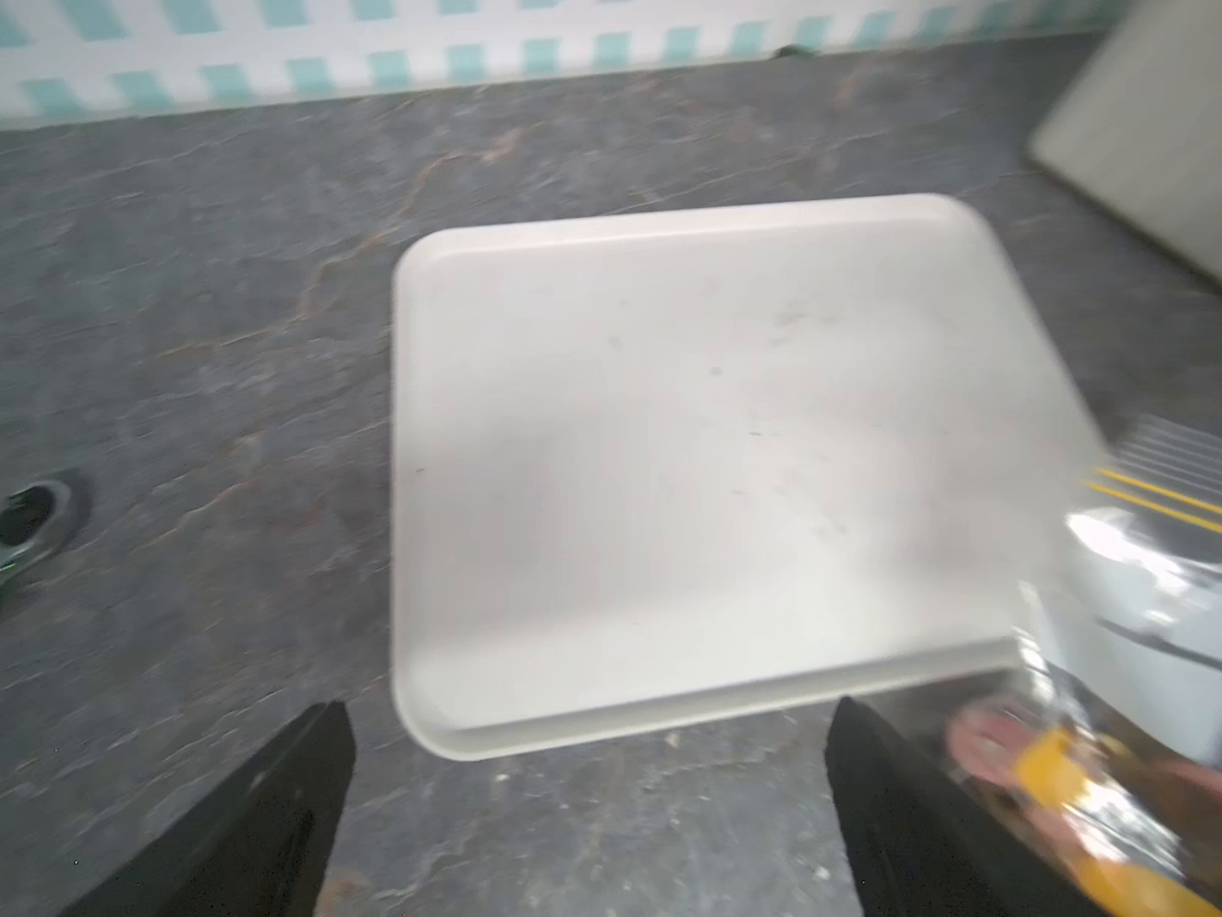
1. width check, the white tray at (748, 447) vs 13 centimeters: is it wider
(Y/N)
Y
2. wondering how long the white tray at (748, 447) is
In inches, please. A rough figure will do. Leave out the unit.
15
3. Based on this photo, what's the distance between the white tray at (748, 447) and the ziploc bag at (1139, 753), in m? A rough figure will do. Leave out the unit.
0.18
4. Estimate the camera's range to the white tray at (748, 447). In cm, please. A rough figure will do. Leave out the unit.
28
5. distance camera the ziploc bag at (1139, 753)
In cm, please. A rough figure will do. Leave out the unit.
18
